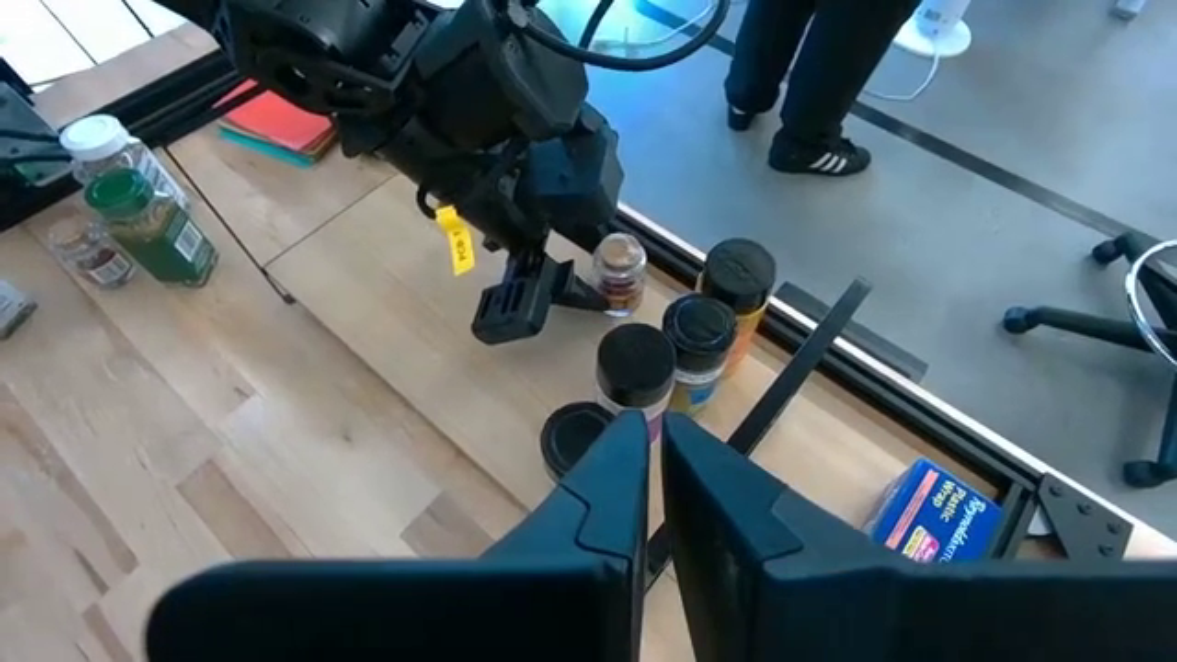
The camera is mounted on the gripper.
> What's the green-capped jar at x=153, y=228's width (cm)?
5
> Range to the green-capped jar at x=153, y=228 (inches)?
19
